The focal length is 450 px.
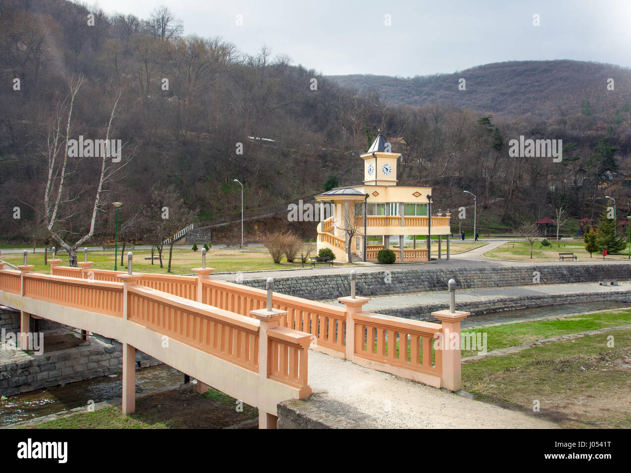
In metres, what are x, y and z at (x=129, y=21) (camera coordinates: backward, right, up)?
(-72.98, -30.44, 35.26)

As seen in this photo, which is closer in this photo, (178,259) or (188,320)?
(188,320)

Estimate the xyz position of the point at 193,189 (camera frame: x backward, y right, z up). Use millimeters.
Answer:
(-55021, -15071, 5763)

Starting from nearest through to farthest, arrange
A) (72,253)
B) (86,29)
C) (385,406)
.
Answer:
(385,406) → (72,253) → (86,29)

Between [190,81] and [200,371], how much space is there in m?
61.7

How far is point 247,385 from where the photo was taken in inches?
230

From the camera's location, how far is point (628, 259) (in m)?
34.9

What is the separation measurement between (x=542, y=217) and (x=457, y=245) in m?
33.6

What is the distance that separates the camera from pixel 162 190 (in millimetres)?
49797

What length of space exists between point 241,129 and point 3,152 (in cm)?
2762

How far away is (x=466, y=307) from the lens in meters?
19.7

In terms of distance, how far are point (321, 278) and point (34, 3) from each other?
67105 mm

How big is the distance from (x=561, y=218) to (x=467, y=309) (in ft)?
188

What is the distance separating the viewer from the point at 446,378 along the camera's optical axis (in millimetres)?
5907

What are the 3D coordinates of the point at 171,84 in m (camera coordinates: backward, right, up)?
(-61.13, -19.73, 20.85)

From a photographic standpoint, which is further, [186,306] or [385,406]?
[186,306]

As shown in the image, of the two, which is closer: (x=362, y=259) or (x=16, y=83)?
(x=362, y=259)

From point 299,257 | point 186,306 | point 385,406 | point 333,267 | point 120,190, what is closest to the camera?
point 385,406

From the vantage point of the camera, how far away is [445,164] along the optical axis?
72622 mm

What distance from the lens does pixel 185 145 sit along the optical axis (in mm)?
58142

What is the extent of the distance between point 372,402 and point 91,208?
42158 mm

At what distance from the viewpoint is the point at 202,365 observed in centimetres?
656

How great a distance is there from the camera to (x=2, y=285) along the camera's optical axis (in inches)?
543
